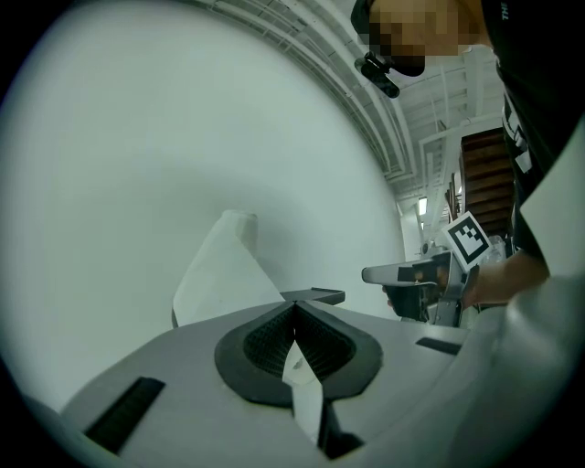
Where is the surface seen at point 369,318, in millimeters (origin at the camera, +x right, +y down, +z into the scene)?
(46, 52, 70)

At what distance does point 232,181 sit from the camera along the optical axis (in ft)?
0.814

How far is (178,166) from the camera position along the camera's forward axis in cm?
18.1

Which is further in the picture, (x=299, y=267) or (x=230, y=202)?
(x=299, y=267)

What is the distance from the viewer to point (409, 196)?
2.670m

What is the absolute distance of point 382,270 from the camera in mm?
159

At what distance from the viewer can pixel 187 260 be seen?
17.7 cm

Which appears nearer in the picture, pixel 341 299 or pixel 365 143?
pixel 341 299

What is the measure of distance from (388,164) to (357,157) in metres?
1.263

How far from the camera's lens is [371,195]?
3.299ft

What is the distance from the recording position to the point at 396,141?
1.302m

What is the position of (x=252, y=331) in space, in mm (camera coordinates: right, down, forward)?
(-21, 51, 62)

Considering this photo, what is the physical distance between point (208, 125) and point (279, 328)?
1.207ft

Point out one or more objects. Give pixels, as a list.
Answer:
- loose sheet [225, 265]

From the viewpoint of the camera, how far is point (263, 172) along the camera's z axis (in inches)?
11.98

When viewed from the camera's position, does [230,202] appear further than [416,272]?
Yes

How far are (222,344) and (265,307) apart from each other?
4.6 centimetres

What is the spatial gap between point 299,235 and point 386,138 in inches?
84.02
